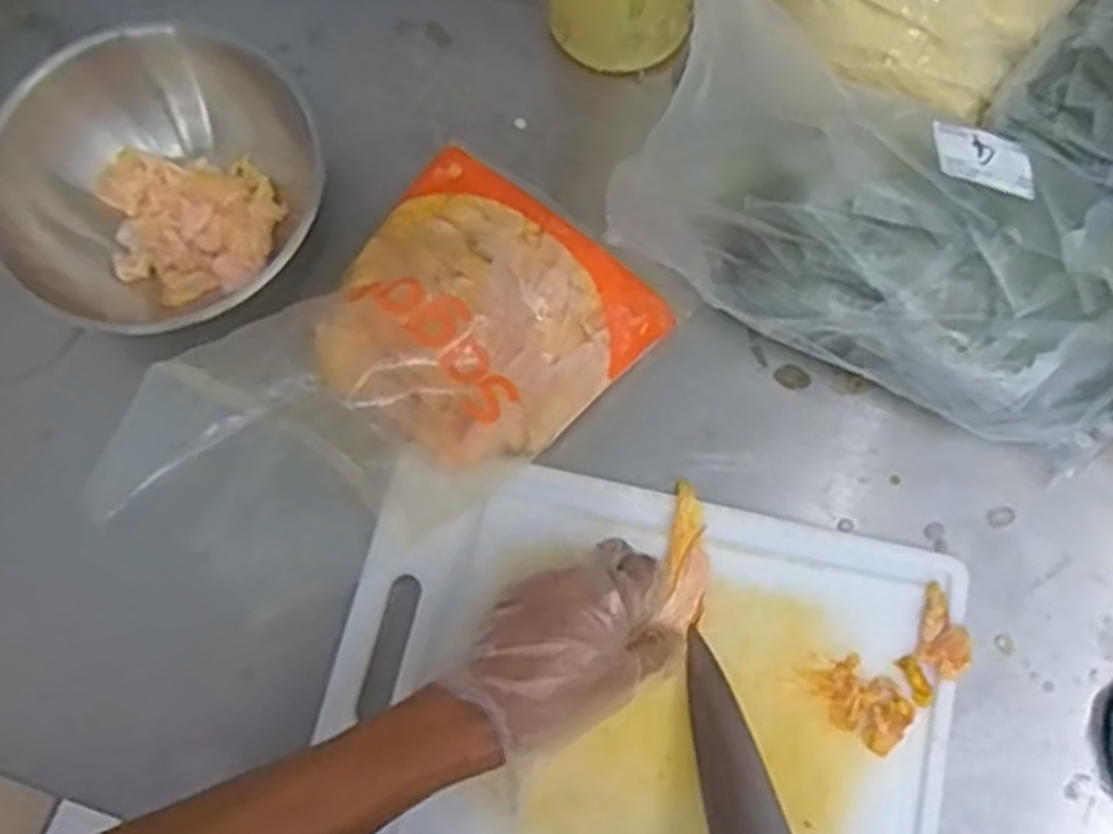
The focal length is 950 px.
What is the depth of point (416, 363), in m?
0.53
